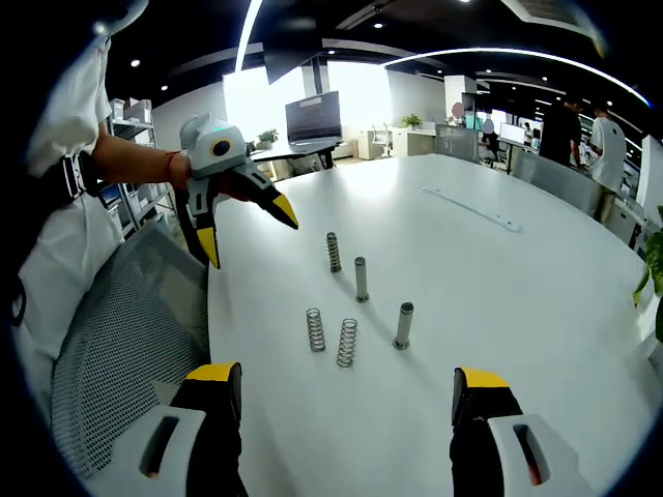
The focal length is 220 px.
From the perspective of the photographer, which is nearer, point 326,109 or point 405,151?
point 326,109

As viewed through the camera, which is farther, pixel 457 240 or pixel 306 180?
pixel 306 180

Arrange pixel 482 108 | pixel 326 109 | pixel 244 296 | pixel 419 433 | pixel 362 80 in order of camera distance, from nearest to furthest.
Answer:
pixel 419 433, pixel 244 296, pixel 326 109, pixel 482 108, pixel 362 80

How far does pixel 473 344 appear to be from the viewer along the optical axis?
0.638 ft

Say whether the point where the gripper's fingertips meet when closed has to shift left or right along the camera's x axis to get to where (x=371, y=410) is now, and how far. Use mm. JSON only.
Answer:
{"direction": "right", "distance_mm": 22}

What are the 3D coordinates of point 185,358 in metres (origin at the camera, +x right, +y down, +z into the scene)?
(-0.195, 0.117, 0.206)

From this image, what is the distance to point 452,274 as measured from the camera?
0.933 ft

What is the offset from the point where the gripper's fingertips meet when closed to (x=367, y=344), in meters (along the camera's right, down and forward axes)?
(0.023, 0.021, 0.092)

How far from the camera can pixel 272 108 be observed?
3231 mm

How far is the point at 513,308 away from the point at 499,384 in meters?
0.177

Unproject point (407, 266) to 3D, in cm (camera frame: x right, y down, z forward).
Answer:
(9.6, 0.2, 31.0)

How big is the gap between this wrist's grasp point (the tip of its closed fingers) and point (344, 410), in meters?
0.076

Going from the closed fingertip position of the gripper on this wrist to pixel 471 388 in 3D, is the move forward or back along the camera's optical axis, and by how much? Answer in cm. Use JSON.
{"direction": "back", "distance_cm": 2.3}

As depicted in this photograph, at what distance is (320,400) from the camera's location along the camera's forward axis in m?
0.172

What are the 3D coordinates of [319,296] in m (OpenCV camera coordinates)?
(-0.028, 0.041, 0.280)

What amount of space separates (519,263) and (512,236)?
0.097 metres

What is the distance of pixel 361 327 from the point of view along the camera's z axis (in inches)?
9.29

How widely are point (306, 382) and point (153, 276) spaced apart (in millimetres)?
272

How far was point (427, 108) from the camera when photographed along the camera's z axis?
13.752 feet

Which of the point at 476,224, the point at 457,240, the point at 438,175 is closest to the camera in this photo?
the point at 457,240

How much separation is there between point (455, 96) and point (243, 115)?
4.860m

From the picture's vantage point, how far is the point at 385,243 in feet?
1.193

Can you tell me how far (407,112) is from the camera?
414.2cm

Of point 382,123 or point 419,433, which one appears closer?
point 419,433

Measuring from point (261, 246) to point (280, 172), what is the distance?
329.7 cm

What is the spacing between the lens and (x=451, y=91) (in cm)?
372.3
